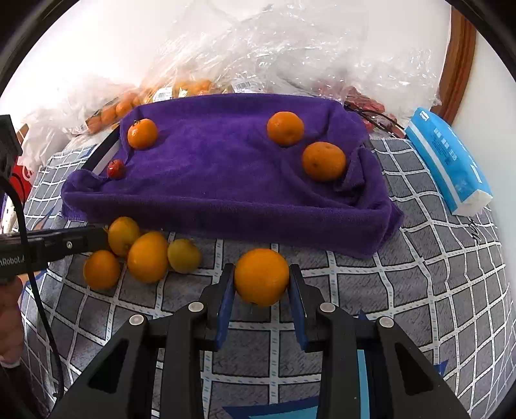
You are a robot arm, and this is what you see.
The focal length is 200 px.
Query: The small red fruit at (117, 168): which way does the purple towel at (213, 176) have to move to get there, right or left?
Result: left
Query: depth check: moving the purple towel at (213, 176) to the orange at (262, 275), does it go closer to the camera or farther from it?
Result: closer
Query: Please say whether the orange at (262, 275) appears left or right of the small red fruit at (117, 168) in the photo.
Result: right
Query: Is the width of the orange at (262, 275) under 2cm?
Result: No
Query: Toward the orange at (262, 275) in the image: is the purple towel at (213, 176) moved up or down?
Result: down
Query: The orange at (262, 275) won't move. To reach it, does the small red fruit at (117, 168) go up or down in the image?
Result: down
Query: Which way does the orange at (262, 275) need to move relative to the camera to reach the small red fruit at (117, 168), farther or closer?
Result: farther
